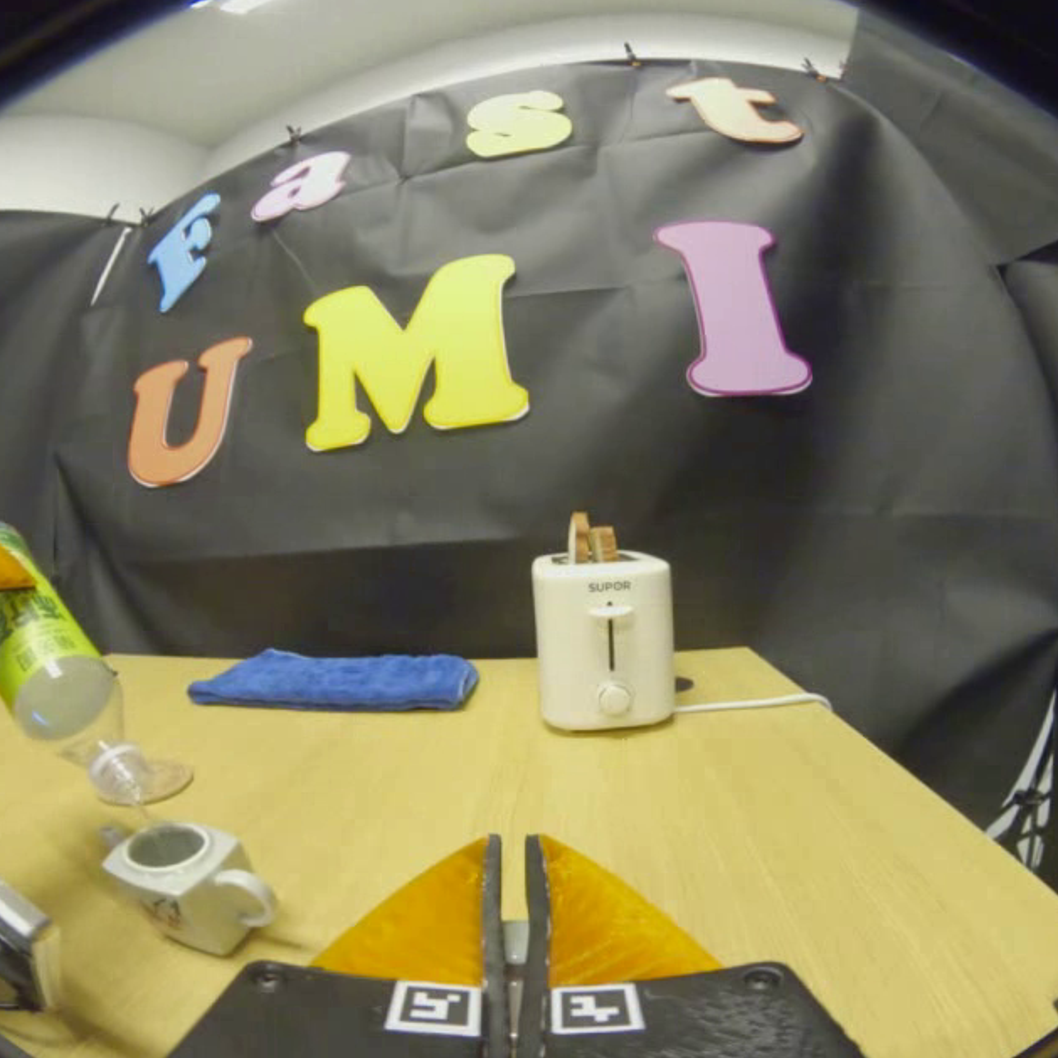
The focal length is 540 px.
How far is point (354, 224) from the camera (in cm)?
67.3
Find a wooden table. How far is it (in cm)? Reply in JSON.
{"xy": [786, 860], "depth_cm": 23.7}
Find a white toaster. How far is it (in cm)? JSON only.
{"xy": [603, 640], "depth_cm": 44.6}
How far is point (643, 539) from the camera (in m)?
0.653
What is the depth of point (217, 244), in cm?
74.5
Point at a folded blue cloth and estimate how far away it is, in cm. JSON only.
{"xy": [335, 678], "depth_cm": 59.7}
